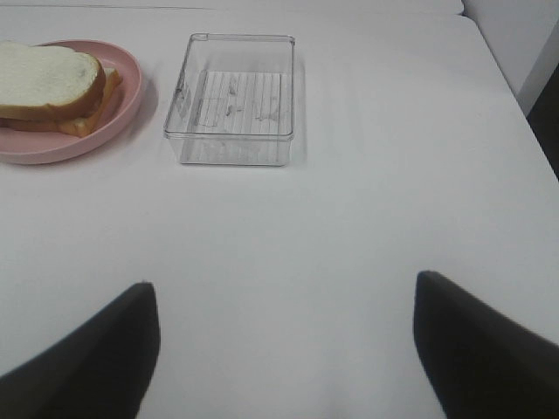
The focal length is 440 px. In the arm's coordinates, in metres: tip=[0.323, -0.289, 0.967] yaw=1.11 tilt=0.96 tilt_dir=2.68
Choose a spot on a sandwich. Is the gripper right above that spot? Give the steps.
Sandwich: pixel (57, 89)
Where the gripper would land: below the image
Offset right in the image ~ -0.231 m
Offset up in the image ~ 0.317 m
Image right, in the arm's axes = (cos(yaw), sin(yaw)) = (cos(1.11), sin(1.11)) = (0.445, 0.896)
Image up, in the arm's axes = (-sin(yaw), cos(yaw)) = (-0.896, 0.445)
Move = offset right * image right + offset up * image up = -0.231 * (0.445, 0.896) + 0.317 * (-0.896, 0.445) = (-0.387, -0.066) m
New position = tip + move = (0.323, -0.289) + (-0.387, -0.066) = (-0.064, -0.355) m
Distance to move = sqrt((-0.387)**2 + (-0.066)**2) = 0.393 m
Lined up (within 0.02 m)? 0.393 >= 0.02, so no
